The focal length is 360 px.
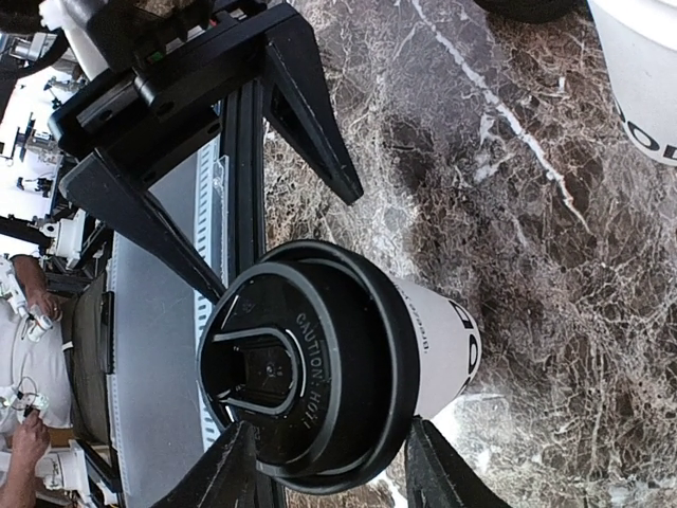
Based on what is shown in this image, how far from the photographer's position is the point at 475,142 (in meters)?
0.198

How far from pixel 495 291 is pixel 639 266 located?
0.261 feet

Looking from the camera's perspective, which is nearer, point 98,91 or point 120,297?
point 98,91

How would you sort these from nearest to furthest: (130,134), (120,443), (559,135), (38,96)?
(130,134)
(559,135)
(120,443)
(38,96)

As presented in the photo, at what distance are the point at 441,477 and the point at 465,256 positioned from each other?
0.483 feet

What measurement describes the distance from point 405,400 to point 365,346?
0.018 m

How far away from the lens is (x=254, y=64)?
14.0cm

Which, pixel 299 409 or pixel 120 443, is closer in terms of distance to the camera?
pixel 299 409

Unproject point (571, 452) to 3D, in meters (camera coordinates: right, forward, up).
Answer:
(0.122, 0.135, -0.100)

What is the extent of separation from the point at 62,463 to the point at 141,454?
19.60 inches

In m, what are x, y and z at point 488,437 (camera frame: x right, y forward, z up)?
(0.087, 0.167, -0.099)

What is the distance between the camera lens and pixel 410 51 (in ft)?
0.783

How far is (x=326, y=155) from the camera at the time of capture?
143 millimetres

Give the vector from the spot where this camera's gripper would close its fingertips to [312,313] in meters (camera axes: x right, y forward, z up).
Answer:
(-0.005, 0.006, 0.035)

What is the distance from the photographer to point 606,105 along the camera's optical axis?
0.475ft

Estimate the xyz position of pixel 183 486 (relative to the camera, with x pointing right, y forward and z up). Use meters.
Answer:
(-0.030, 0.060, -0.048)

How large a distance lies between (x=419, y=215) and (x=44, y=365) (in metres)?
0.981

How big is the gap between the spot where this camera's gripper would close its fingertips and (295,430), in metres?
0.010

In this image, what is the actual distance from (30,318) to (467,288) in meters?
1.016

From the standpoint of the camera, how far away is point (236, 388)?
0.122 m

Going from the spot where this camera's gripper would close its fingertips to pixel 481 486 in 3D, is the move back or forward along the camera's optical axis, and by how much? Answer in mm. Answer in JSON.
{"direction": "back", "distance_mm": 35}

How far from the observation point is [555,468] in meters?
0.138

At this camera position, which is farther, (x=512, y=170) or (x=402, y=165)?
(x=402, y=165)

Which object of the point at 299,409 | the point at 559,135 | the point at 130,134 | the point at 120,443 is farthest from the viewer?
the point at 120,443

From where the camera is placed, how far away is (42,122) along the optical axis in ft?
7.967

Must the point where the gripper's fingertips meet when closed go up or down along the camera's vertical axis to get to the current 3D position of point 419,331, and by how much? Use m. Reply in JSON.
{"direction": "up", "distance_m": 0.028}

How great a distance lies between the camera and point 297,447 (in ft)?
0.306
